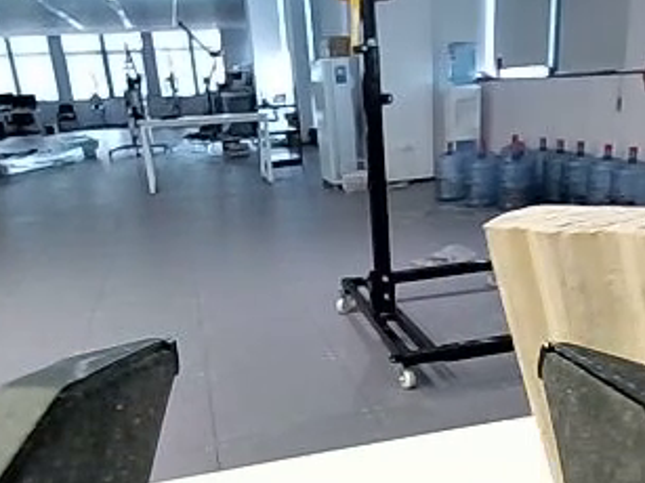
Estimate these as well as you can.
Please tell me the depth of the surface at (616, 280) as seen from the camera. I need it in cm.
12.8 centimeters
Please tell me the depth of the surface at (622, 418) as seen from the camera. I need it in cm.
6.8 centimeters
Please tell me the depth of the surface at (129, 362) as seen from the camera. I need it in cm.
8.6 centimeters
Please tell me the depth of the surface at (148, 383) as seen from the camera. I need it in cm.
9.1 centimeters
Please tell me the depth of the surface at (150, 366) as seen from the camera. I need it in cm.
9.2 centimeters
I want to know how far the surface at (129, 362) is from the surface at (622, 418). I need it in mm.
62 millimeters
